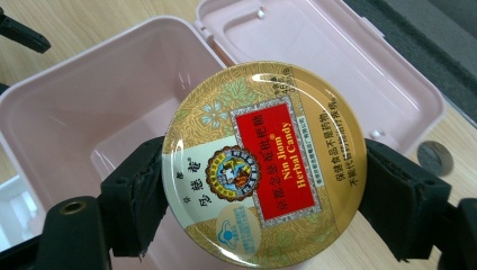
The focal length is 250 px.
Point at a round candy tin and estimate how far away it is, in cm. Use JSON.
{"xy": [263, 154], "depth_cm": 7.9}
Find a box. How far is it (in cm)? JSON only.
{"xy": [81, 113], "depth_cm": 23.0}
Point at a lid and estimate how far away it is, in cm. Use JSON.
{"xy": [311, 34], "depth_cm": 26.0}
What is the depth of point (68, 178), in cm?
20.8
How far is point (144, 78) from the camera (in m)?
0.25
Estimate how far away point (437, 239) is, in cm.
6.4
